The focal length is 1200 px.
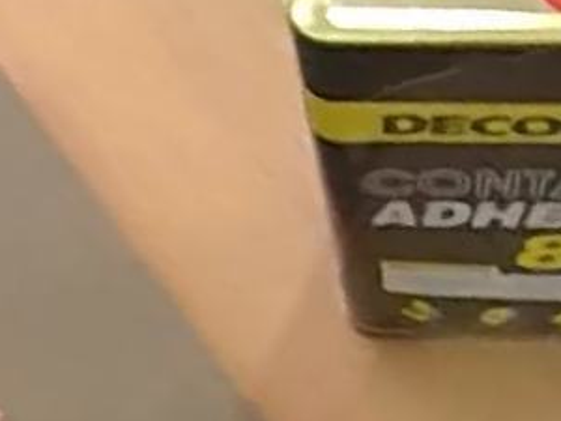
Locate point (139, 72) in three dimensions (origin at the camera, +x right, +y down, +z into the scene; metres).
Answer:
(-0.068, -0.068, 0.603)

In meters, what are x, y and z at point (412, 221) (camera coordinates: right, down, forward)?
(0.045, 0.004, 0.412)

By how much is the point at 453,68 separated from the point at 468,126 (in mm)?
23

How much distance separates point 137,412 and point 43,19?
218 mm

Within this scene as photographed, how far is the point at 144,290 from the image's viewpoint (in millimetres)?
549

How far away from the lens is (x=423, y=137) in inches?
14.23

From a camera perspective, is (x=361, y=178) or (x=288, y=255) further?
(x=288, y=255)

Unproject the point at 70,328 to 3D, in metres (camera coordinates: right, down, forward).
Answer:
(-0.092, 0.052, 0.553)

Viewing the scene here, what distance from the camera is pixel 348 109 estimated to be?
34.8 cm

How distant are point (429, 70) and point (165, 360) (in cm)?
21.3

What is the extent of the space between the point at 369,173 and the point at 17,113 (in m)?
0.259

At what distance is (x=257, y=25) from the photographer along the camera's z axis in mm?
589

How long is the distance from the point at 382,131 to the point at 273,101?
0.691ft

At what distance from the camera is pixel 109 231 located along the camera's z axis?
1.878 feet

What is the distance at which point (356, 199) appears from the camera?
16.00 inches

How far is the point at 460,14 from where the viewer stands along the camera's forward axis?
0.328 m

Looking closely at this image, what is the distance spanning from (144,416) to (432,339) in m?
0.124

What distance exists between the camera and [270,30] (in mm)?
585

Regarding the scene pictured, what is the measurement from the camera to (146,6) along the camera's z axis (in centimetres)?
61.7
